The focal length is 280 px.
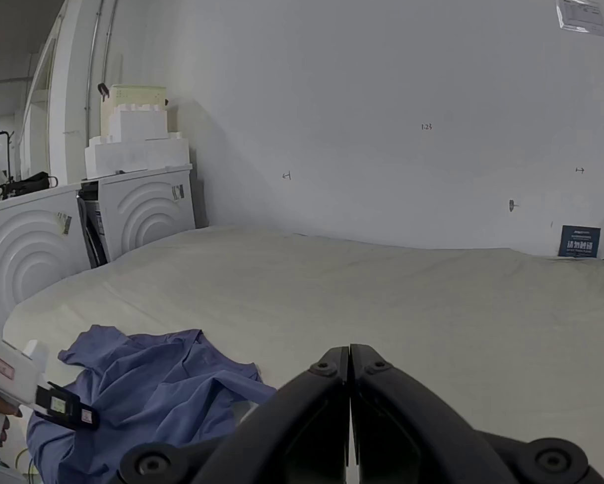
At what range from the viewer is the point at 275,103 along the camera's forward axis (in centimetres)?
124.2

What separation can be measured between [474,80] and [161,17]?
2.228 metres

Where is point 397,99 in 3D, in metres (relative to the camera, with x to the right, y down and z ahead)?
(0.352, -0.553, 0.950)

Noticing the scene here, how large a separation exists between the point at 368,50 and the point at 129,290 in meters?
1.222

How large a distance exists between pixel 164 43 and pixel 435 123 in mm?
1970

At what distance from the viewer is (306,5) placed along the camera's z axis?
1011 mm

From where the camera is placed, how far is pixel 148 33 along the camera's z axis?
1.683m

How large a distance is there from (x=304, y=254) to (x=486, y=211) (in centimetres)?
69.9

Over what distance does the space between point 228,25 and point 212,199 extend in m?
1.027

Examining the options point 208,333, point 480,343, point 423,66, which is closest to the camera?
point 480,343

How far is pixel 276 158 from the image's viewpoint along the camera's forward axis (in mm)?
1323

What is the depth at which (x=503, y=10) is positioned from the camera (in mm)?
609

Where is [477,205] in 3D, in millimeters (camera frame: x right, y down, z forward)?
(647, -131, 903)

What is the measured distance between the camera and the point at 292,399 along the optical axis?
7.3 cm

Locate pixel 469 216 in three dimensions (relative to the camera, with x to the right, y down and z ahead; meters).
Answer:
(0.628, -0.093, 0.929)

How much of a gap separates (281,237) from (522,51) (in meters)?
1.235

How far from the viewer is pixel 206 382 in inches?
15.52

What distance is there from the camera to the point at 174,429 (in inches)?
12.76

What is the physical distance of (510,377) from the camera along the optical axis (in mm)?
337

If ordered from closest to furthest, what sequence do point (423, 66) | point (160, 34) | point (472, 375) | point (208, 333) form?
point (472, 375) → point (208, 333) → point (423, 66) → point (160, 34)

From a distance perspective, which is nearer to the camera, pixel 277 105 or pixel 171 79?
pixel 277 105

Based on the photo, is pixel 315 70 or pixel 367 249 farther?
pixel 315 70

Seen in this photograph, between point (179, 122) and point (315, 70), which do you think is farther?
point (179, 122)
